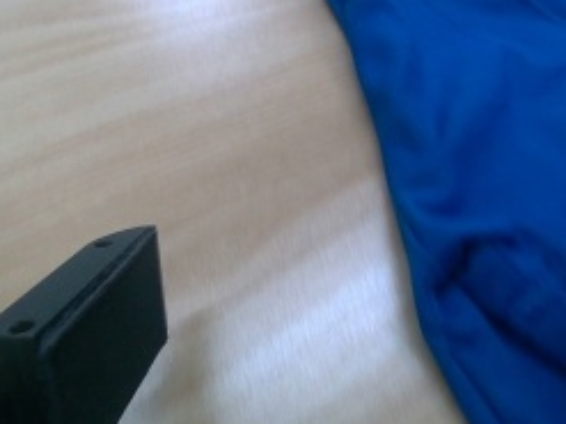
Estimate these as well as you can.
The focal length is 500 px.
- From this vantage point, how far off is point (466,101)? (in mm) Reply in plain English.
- It's roughly 125mm from the lens.
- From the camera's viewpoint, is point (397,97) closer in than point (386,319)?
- no
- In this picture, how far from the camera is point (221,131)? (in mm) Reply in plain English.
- I'd say 140mm.
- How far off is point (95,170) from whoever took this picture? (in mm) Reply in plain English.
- I'd say 137mm.
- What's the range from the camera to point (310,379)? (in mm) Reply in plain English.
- Roughly 104mm from the viewpoint.
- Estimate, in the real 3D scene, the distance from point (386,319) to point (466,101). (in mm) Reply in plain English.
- 60mm
